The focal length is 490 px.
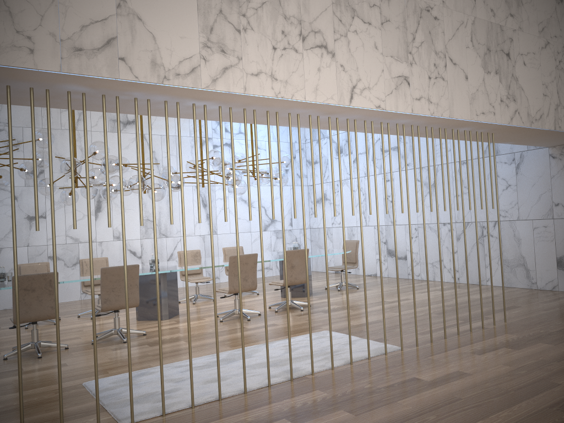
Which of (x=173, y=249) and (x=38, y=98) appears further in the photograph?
(x=173, y=249)

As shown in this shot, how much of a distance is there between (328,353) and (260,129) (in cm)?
919

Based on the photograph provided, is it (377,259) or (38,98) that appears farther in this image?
(377,259)

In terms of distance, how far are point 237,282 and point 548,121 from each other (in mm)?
4915

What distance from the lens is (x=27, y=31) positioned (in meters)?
3.11

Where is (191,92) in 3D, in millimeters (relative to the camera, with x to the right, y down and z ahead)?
(-715, -941, 3854)

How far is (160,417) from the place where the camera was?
3722 mm

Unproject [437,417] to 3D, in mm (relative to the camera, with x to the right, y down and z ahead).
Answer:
(1094, 1452, 3448)

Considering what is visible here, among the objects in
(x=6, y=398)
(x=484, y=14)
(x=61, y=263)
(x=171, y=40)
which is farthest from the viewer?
(x=61, y=263)

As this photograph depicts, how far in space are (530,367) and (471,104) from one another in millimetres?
2938

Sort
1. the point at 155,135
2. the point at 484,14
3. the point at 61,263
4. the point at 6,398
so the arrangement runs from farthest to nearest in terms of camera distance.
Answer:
the point at 155,135, the point at 61,263, the point at 484,14, the point at 6,398

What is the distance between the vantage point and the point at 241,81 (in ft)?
13.0

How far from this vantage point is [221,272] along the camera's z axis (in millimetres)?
12611

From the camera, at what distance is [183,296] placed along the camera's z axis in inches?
409

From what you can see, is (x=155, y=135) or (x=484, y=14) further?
(x=155, y=135)

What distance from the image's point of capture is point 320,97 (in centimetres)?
442

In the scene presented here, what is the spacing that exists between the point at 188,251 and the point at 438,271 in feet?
17.5

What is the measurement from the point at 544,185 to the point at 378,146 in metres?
4.18

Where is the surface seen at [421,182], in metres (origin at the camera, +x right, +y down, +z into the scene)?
(1.58, -0.33, 5.53)

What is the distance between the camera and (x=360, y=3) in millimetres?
4762

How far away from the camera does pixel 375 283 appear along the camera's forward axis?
10.7 meters

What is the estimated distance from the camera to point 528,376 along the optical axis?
419 cm

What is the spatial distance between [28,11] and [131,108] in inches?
48.4
